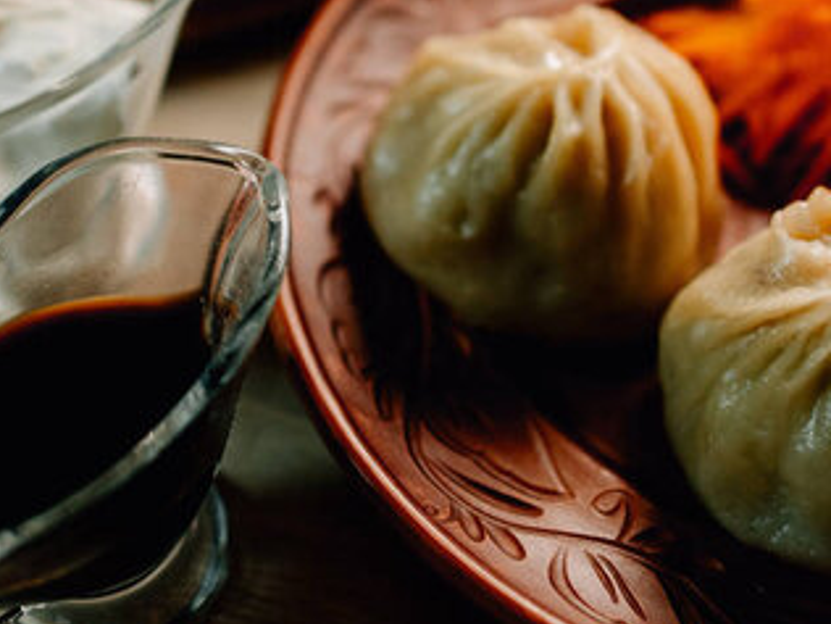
<question>Could you check if the steamed dumpling at 548,175 is closer to the camera than 190 millimeters?
a. No
b. Yes</question>
<answer>a</answer>
<question>camera to the glassware base at 140,601 distance pls
a. 195 millimeters
b. 411 millimeters
c. 93 millimeters
d. 864 millimeters</question>
<answer>b</answer>
<question>Report the point-to-point distance between the glassware base at 140,601 and the steamed dumpling at 548,175.
a. 109 millimeters
b. 207 millimeters</question>
<answer>a</answer>
<question>What distance separates pixel 792,580 from the dark soy sauce at 56,435?
a. 128 millimeters
b. 205 millimeters</question>
<answer>a</answer>
<question>What distance is pixel 203,219 from the camera at?
a. 413 millimeters
b. 189 millimeters</question>
<answer>a</answer>
<question>I want to know how far the dark soy sauce at 56,435 is from the camera.
a. 388 millimeters
b. 638 millimeters
c. 237 millimeters
d. 1047 millimeters</question>
<answer>a</answer>
<question>distance camera pixel 792,580
a. 3316 millimeters
b. 797 millimeters
c. 391 millimeters
d. 1625 millimeters</question>
<answer>c</answer>
<question>What is the distance between the camera and pixel 771,575?
a. 751 millimeters
b. 392 millimeters</question>
<answer>b</answer>
